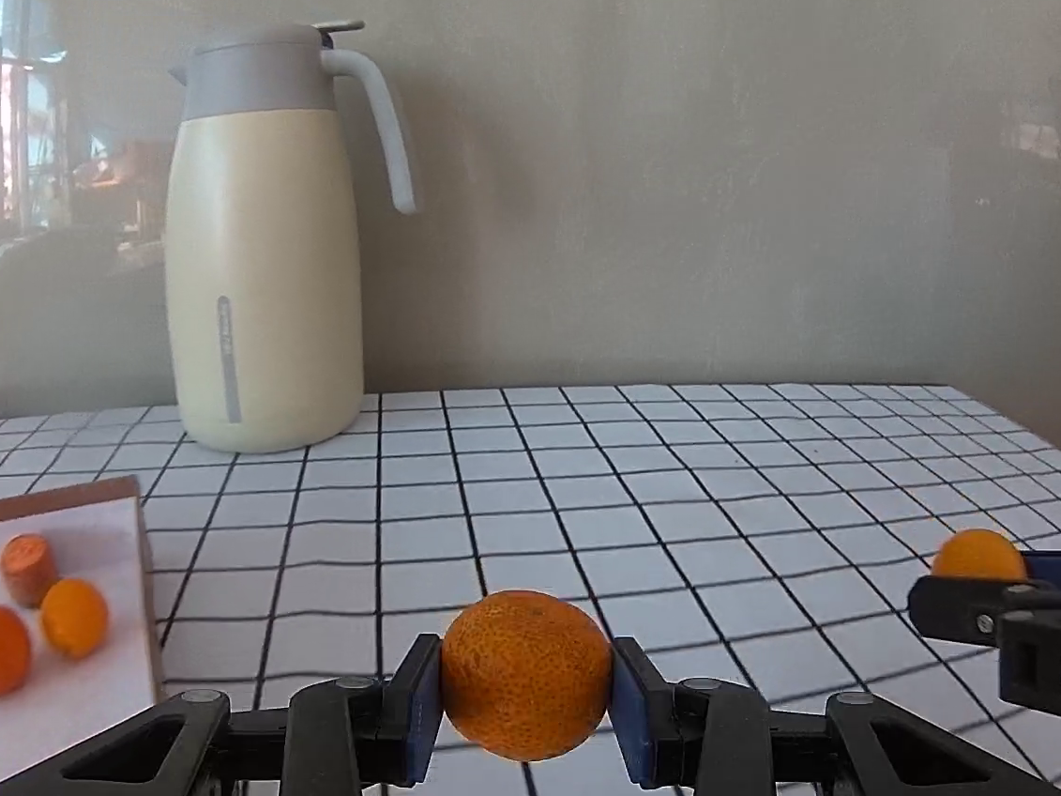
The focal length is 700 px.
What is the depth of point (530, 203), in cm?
52.5
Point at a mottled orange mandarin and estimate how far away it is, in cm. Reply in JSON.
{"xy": [525, 673], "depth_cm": 12.0}
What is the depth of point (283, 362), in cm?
40.8
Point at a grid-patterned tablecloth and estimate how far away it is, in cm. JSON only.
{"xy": [716, 493], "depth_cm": 40.1}
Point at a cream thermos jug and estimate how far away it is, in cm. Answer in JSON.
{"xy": [266, 258], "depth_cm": 38.1}
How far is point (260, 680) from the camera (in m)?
0.250
